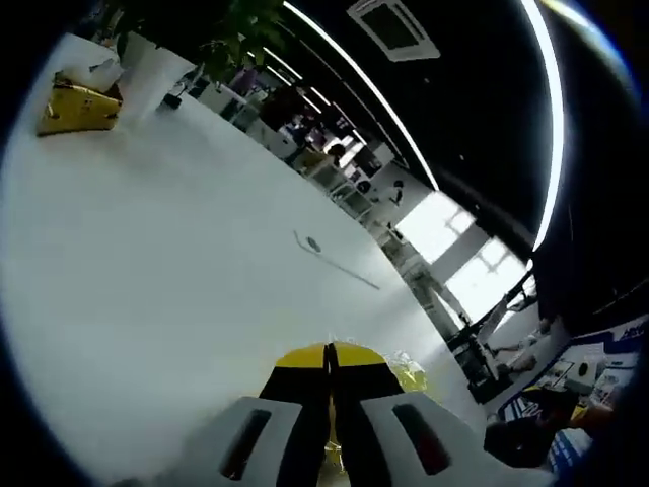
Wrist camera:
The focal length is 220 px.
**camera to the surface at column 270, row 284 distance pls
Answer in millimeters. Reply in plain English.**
Roughly 238 mm from the viewpoint.

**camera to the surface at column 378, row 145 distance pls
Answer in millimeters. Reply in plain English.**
Roughly 6222 mm from the viewpoint.

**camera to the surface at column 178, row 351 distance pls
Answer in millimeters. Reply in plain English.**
Roughly 102 mm from the viewpoint.

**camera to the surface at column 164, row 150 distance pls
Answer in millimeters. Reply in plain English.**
Roughly 234 mm from the viewpoint.

